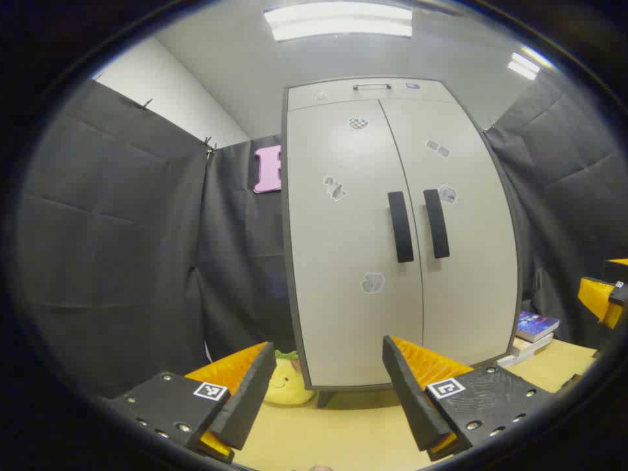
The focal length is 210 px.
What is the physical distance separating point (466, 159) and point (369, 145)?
9.85 inches

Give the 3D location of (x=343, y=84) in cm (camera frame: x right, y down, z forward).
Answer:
(8.5, -54.7, 49.4)

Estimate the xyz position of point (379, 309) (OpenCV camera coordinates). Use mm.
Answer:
(137, 177, 402)

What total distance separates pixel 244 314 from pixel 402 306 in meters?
0.841

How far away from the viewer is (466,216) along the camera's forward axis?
369 millimetres

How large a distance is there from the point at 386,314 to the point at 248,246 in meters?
0.776

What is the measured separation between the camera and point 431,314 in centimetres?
37.2

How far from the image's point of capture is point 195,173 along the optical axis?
40.49 inches

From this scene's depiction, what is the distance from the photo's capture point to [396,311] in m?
0.393

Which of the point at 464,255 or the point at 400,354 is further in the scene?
the point at 464,255

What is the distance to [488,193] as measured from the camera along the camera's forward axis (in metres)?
0.359

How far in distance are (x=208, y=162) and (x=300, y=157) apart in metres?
0.928

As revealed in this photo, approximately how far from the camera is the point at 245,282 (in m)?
0.977

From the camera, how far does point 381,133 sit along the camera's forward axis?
44.2 centimetres

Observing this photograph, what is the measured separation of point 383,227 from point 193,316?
3.194 ft

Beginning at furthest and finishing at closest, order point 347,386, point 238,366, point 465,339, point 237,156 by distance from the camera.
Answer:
point 237,156
point 347,386
point 465,339
point 238,366

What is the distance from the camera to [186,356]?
69.4 centimetres

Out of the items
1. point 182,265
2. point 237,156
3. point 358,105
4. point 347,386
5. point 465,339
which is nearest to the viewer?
point 465,339

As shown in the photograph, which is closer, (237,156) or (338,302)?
(338,302)

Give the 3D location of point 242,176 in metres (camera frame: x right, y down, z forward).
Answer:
(-0.393, -0.366, 1.055)

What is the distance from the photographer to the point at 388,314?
397 millimetres

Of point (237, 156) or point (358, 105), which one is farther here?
point (237, 156)

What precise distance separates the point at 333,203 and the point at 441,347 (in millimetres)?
460
